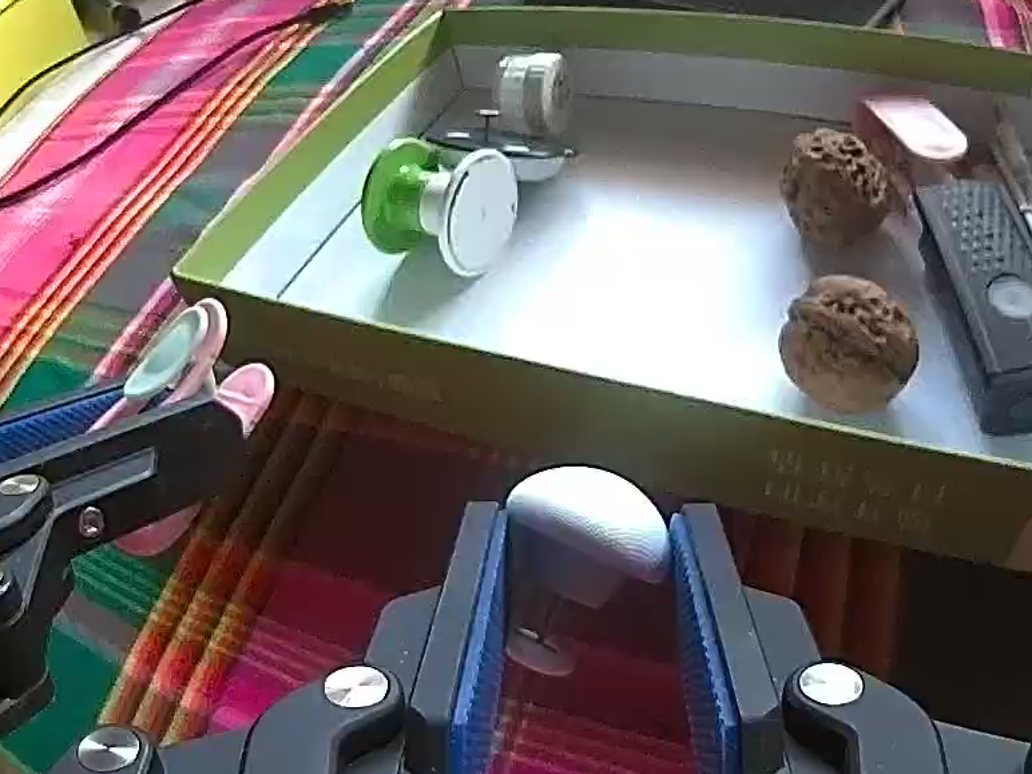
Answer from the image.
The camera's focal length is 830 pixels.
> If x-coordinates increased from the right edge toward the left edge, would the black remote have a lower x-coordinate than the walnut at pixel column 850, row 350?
Yes
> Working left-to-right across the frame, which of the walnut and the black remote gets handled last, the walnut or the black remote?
The black remote
